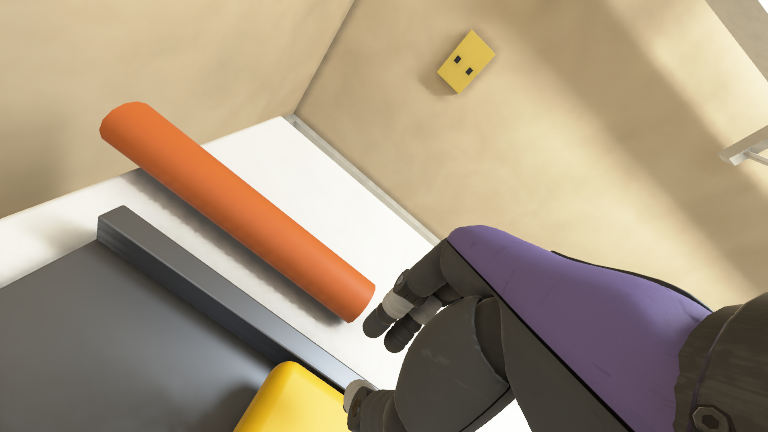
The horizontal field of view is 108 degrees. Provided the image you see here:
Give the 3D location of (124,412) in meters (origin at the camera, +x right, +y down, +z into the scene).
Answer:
(-0.170, 0.128, 0.183)

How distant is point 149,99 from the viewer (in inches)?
31.20

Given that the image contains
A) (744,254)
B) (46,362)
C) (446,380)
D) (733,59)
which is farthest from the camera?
(744,254)

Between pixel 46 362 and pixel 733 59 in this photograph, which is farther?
pixel 733 59

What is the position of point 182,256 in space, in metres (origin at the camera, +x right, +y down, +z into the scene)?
(-0.166, 0.033, 0.230)

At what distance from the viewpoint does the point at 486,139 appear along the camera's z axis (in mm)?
1573

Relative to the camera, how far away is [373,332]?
0.167 metres

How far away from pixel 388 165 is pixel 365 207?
1.331m

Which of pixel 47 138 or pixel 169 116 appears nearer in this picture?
pixel 47 138

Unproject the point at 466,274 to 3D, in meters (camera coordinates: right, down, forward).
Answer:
(0.029, 0.020, 0.098)

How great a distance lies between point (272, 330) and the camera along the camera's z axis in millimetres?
239

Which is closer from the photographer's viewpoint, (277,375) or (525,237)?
(277,375)

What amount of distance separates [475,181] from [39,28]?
1.690m

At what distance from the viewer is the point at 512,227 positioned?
5.909 ft

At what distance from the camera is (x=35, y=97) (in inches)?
22.01

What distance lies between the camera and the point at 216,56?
89.1 cm

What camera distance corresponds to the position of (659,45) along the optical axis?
1197 millimetres

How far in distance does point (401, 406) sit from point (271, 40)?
1299mm

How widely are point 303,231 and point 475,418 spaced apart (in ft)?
0.898

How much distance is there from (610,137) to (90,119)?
200.4 cm

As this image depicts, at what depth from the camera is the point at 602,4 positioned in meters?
1.180

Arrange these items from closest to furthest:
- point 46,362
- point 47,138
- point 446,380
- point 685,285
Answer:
point 446,380, point 46,362, point 47,138, point 685,285

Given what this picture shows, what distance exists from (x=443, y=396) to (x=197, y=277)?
226 millimetres
